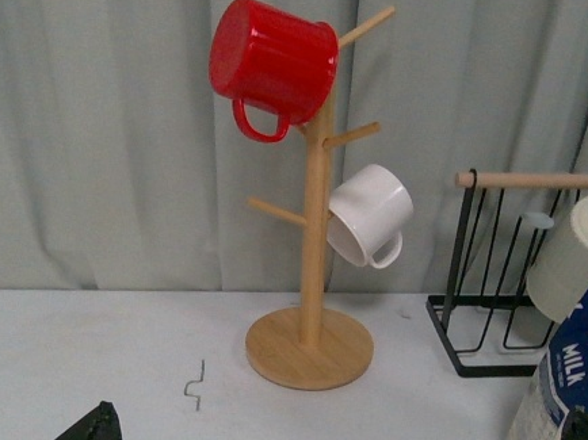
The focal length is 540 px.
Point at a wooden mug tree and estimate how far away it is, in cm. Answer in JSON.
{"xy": [306, 345], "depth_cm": 53.0}
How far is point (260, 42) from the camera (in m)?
0.347
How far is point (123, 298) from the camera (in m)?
0.626
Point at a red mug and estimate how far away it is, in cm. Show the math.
Location: (274, 58)
Edges: (247, 135), (289, 13)
Size in the image = sqrt((289 - 247)**2 + (135 - 13)**2) = 129 px
Actual size ~ 8.4 cm
Distance from the camera = focal length * actual size / size in the image = 540 * 8.4 / 129 = 35.2 cm
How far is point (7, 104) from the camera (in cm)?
49.4
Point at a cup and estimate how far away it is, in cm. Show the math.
Location: (370, 206)
Edges: (337, 252), (402, 187)
Size in the image = sqrt((402 - 337)**2 + (252 - 187)**2) = 92 px
Actual size ~ 8.4 cm
Distance from the camera = focal length * actual size / size in the image = 540 * 8.4 / 92 = 49.3 cm
